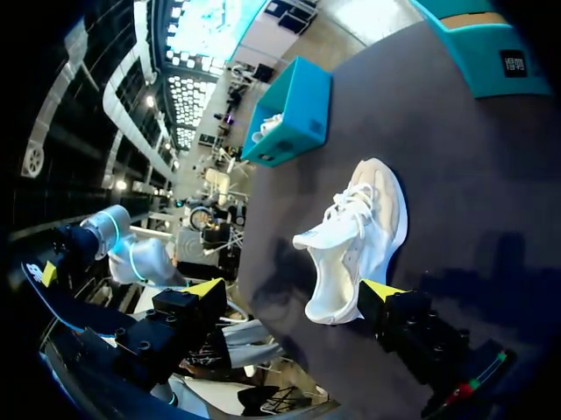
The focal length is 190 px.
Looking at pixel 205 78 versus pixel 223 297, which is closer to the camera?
pixel 223 297

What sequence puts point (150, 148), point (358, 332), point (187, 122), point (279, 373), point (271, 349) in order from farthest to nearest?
1. point (187, 122)
2. point (150, 148)
3. point (279, 373)
4. point (271, 349)
5. point (358, 332)

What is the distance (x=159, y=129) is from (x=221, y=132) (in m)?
2.91

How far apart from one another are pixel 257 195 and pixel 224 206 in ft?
9.27

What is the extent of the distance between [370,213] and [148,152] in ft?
25.48

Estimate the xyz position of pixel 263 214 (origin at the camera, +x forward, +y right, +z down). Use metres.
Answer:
(0.776, -0.124, -0.001)

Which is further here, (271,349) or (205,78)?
(205,78)

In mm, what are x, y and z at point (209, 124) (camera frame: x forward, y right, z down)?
(6029, -3250, -3520)

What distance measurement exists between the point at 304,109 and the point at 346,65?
25.2 cm

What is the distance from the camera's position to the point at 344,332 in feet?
1.03

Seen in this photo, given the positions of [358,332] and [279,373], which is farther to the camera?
[279,373]

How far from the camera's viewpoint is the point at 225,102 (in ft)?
18.94

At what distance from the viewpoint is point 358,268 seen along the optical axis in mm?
226

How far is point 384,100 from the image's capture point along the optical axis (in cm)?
31.8

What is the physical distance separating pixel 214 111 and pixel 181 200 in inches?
187.43

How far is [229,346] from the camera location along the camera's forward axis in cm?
117.0

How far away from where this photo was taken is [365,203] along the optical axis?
0.26 metres

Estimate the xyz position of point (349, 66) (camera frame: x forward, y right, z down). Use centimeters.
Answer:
(42.7, 18.1, -47.8)

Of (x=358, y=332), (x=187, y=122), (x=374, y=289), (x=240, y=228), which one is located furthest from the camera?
(x=187, y=122)

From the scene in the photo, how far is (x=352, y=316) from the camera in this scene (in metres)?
0.24

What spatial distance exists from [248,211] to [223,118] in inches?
259.17

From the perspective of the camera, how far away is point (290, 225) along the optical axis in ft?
1.88

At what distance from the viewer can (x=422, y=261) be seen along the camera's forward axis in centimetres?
22.5
